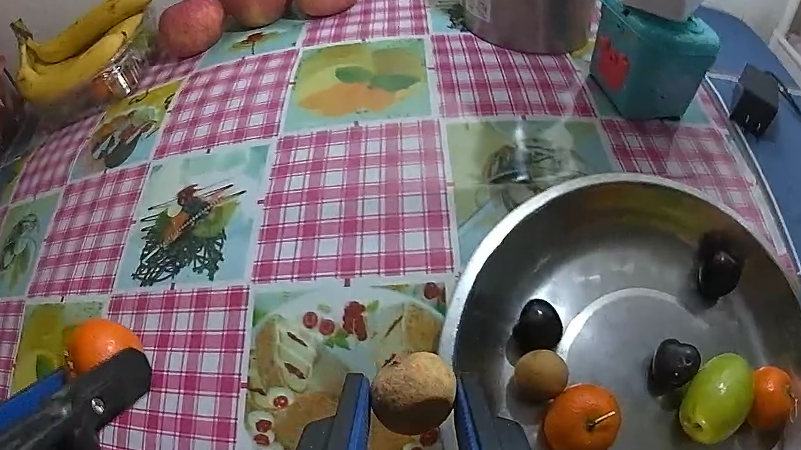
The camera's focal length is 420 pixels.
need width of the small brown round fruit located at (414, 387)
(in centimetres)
2.3 centimetres wide.

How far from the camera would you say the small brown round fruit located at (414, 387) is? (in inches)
Roughly 4.4 inches.

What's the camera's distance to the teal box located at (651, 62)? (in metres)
0.226 metres.

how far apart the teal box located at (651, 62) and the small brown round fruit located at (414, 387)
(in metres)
0.269 metres

